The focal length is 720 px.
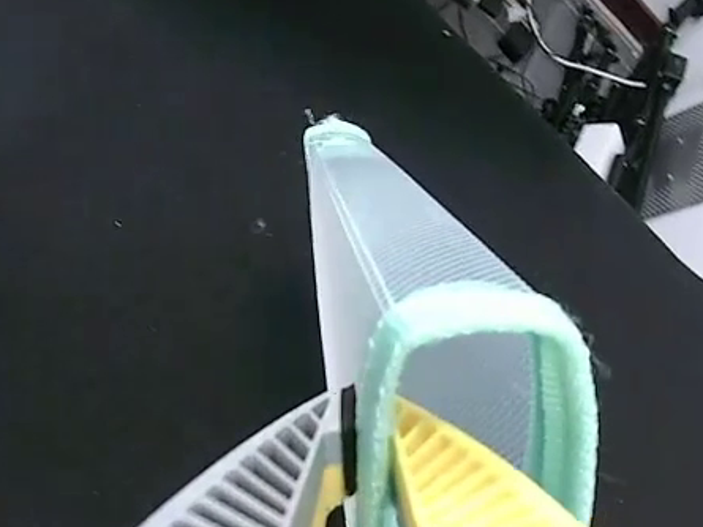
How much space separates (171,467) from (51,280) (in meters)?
0.09

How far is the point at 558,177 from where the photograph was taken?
0.47m

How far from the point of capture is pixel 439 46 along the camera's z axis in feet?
1.45

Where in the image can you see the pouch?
(389, 253)

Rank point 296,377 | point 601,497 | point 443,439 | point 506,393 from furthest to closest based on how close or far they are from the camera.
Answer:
1. point 601,497
2. point 296,377
3. point 506,393
4. point 443,439

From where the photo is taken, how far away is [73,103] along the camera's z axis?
12.75 inches

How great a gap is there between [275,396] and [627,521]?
0.830 ft

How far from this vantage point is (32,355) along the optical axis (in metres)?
0.29

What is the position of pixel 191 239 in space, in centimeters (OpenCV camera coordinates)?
(-7.3, -1.1, 33.8)

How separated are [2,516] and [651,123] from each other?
1409 mm

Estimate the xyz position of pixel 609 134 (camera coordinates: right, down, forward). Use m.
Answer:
(0.508, -0.254, 1.400)

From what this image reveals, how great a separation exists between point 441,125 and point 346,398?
1.081 ft

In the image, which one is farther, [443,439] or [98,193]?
[98,193]

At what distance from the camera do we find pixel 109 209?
322 millimetres

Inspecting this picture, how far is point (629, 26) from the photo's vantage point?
1670mm

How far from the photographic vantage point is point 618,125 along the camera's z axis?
4.809ft

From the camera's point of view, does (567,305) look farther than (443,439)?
Yes

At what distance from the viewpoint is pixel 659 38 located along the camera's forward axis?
161.0 centimetres
